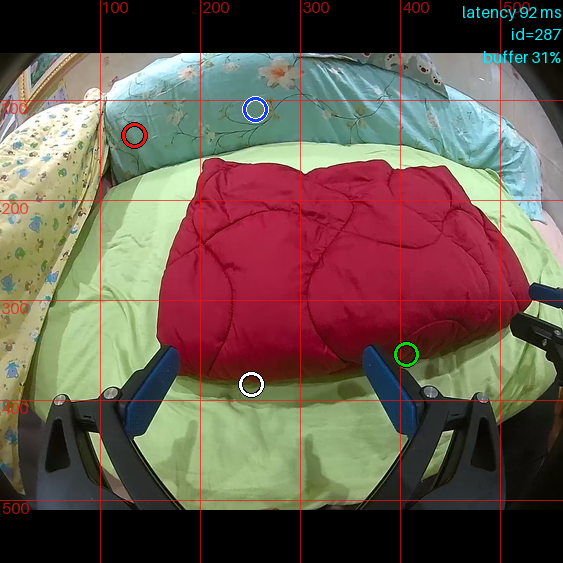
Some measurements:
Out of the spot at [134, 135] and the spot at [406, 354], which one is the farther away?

The spot at [134, 135].

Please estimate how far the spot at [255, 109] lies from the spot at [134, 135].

37.1 centimetres.

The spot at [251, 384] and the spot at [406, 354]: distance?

15.6 centimetres.

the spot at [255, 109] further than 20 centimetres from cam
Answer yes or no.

Yes.

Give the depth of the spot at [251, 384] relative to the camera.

21.1 centimetres.

